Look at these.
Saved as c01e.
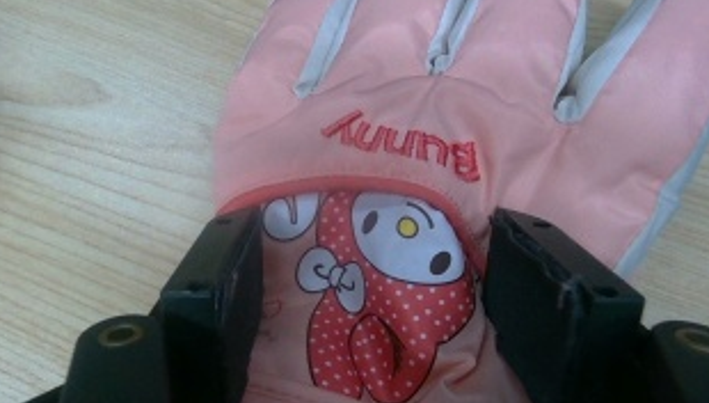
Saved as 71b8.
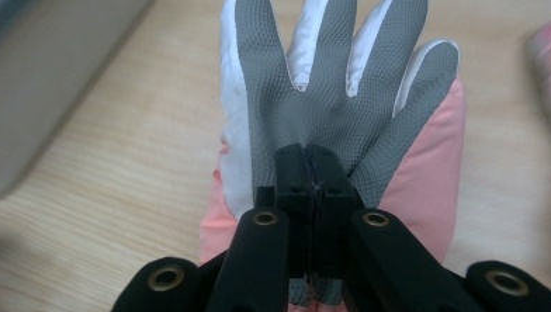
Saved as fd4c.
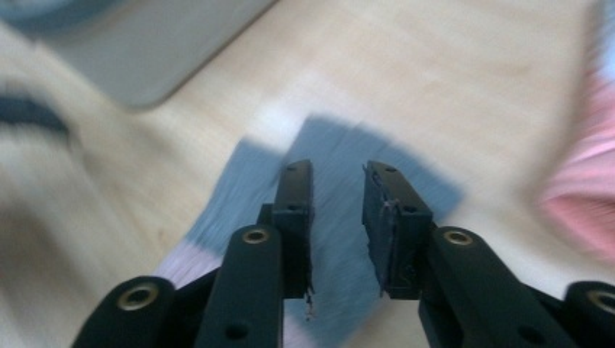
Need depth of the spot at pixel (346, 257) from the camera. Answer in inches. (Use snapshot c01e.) 3.8 in
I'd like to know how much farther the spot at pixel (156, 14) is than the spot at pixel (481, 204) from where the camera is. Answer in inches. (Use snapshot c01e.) 1.8 in
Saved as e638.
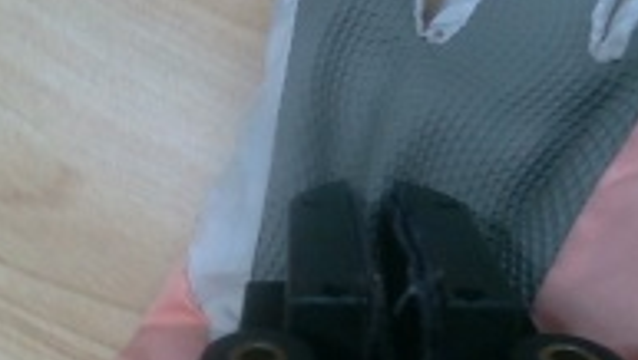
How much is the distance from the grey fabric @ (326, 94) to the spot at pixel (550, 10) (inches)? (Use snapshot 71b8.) 8.9 in
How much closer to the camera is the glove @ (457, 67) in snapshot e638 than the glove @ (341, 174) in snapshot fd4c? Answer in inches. 2.2 in
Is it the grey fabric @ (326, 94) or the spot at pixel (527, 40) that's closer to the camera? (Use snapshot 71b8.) the grey fabric @ (326, 94)
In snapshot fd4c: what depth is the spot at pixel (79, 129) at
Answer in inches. 9.0 in
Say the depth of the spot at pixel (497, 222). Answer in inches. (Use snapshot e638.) 4.3 in
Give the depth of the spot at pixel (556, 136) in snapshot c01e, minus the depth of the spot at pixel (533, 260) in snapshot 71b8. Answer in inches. -1.9 in
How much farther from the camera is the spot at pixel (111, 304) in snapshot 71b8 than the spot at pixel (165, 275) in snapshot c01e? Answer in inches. 2.1 in
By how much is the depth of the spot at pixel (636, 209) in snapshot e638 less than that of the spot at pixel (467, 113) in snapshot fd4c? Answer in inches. 3.5 in
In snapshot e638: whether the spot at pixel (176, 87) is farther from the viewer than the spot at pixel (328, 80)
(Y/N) Y
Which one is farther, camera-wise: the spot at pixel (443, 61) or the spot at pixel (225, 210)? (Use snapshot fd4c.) the spot at pixel (443, 61)
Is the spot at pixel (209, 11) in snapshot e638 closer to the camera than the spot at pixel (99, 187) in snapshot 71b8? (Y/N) Y
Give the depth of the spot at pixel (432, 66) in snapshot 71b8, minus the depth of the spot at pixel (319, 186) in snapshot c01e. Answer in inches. 1.0 in
